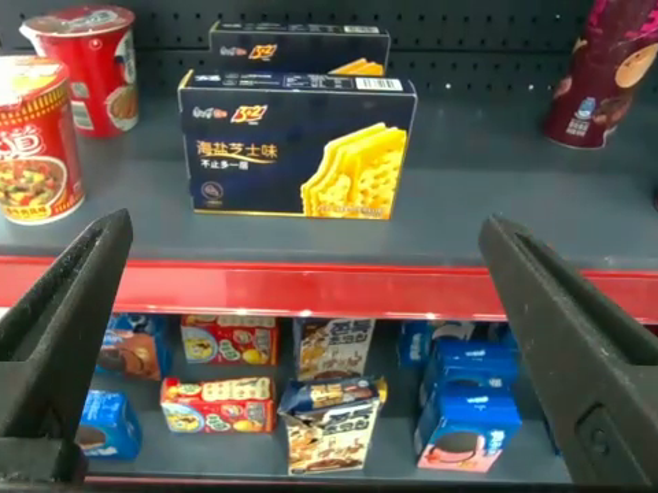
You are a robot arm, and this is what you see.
Q: Across, is the blue boxes bigger than 4 cm?
A: yep
Q: Estimate depth: the cup noodles. No need to be exact.
A: 29 cm
Q: Length of the blue boxes? No need to be exact.
A: 15 cm
